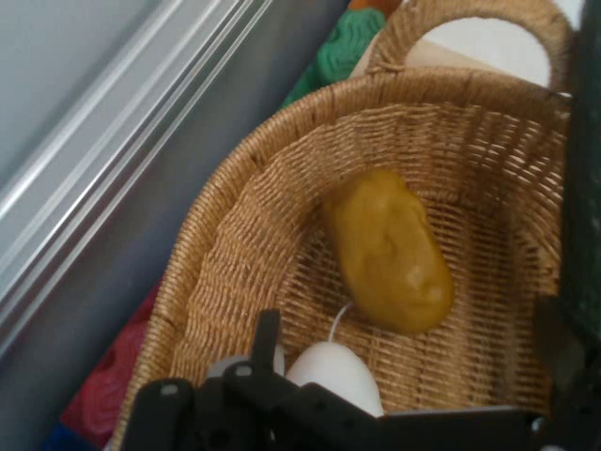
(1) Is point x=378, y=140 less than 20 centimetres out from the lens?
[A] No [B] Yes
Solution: A
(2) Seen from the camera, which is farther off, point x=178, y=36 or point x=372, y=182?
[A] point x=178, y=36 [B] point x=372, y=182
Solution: A
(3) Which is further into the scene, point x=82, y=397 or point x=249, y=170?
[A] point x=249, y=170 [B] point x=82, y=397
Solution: B
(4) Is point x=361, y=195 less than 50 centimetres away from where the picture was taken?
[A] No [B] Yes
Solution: B
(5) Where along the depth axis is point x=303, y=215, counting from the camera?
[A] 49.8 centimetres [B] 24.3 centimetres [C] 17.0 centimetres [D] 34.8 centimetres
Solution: D
